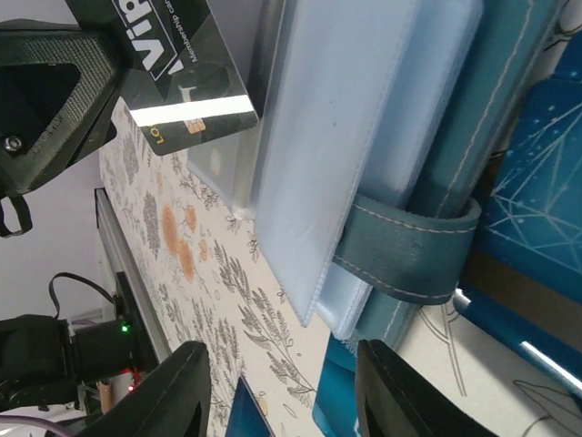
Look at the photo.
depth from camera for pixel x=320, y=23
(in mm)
107 mm
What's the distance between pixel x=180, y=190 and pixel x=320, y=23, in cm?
19 cm
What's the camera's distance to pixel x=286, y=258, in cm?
13 cm
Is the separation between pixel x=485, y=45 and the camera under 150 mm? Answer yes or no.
yes
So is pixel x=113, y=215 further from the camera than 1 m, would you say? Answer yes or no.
no
